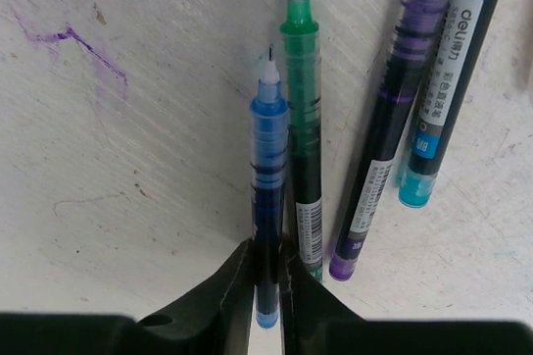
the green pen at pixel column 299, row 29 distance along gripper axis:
0.5 centimetres
